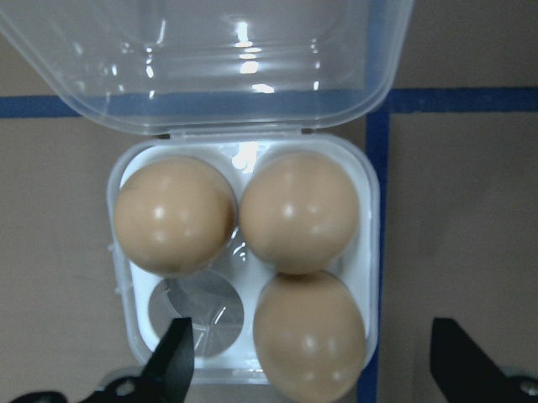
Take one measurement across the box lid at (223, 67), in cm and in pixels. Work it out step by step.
Actual size ≈ 15.9 cm
Opposite edges: (35, 67), (395, 67)
Apparent size = 395 - 35 = 360 px
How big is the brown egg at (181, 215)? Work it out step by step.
Actual size ≈ 4.0 cm
Opposite edges: (115, 228), (233, 205)
Apparent size = √((233 - 115)² + (228 - 205)²) = 120 px
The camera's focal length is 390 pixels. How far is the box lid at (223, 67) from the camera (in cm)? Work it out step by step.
Depth = focal length · actual size / apparent size = 390 · 15.9 / 360 = 17.2 cm
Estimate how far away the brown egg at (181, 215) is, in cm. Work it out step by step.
Depth = focal length · actual size / apparent size = 390 · 4.0 / 120 = 13.0 cm
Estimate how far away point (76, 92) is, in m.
0.18
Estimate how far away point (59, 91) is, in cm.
17.7
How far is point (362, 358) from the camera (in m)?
0.14
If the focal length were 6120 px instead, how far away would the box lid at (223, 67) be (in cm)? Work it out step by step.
Depth = focal length · actual size / apparent size = 6120 · 15.9 / 360 = 270.3 cm
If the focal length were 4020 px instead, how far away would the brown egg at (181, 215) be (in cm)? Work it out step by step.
Depth = focal length · actual size / apparent size = 4020 · 4.0 / 120 = 134.0 cm
